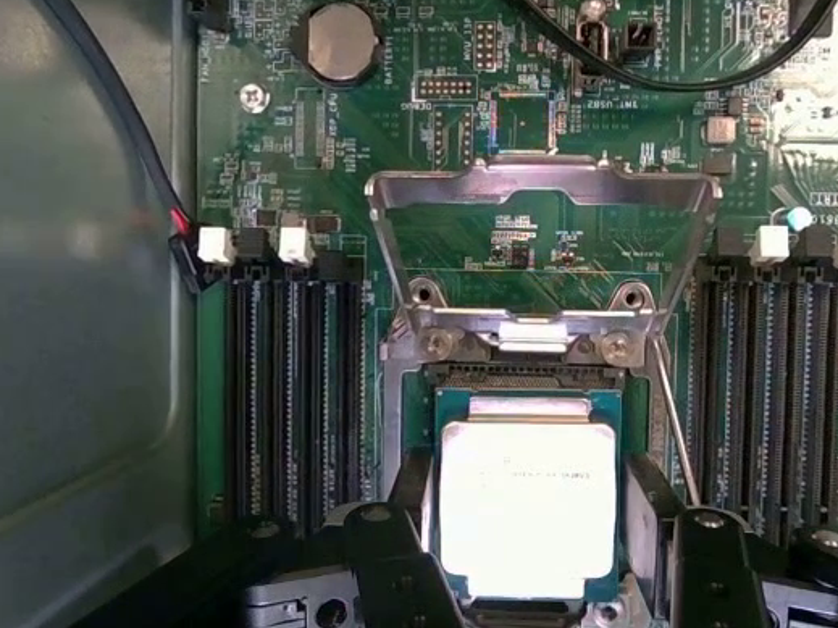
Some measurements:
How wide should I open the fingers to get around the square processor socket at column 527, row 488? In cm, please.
3.8 cm
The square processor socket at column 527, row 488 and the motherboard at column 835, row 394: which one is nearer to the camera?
Looks like the square processor socket.
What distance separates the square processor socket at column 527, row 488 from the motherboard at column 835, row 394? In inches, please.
Around 3.5 in, point to point.
